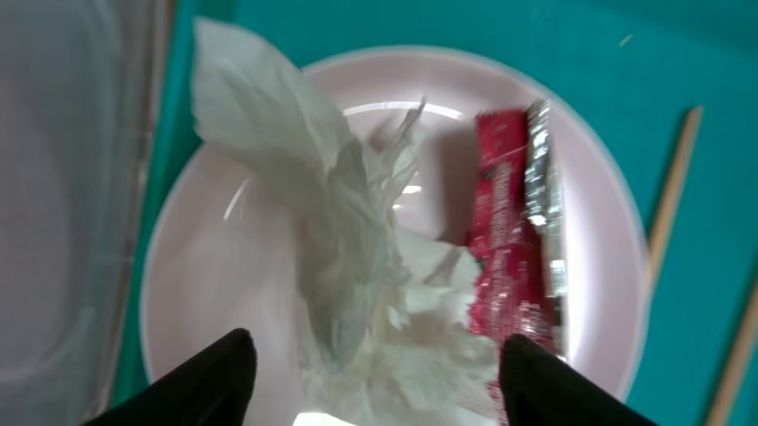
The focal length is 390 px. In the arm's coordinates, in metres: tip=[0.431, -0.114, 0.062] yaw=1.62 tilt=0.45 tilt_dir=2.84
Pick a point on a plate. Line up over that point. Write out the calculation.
Plate: at (219, 270)
Where the gripper would land: (351, 289)
Offset right in the picture ≈ -0.050 m
Offset up in the picture ≈ 0.010 m
Picture right, in the arm's axes = (cos(yaw), sin(yaw)) = (cos(1.62), sin(1.62)) = (-0.049, 0.999)
Picture up, in the arm's axes = (-sin(yaw), cos(yaw)) = (-0.999, -0.049)
Move = offset right · picture right + offset up · picture up = -0.050 · (-0.049, 0.999) + 0.010 · (-0.999, -0.049) = (-0.008, -0.050) m
Target = tip + move = (0.431, -0.114) + (-0.008, -0.050) = (0.423, -0.164) m
Length of the move = √((-0.008)² + (-0.050)²) = 0.051 m
Already lined up (within 0.02 m)? 0.051 ≥ 0.02, so no
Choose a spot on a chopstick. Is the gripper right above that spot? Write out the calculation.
Chopstick: at (685, 143)
Where the gripper would land: (351, 289)
Offset right in the picture ≈ 0.158 m
Offset up in the picture ≈ 0.066 m
Picture right, in the arm's axes = (cos(yaw), sin(yaw)) = (cos(1.62), sin(1.62)) = (-0.049, 0.999)
Picture up, in the arm's axes = (-sin(yaw), cos(yaw)) = (-0.999, -0.049)
Move = offset right · picture right + offset up · picture up = 0.158 · (-0.049, 0.999) + 0.066 · (-0.999, -0.049) = (-0.074, 0.155) m
Target = tip + move = (0.431, -0.114) + (-0.074, 0.155) = (0.357, 0.041) m
Length of the move = √((-0.074)² + 0.155²) = 0.172 m
Lined up (within 0.02 m)? 0.172 ≥ 0.02, so no
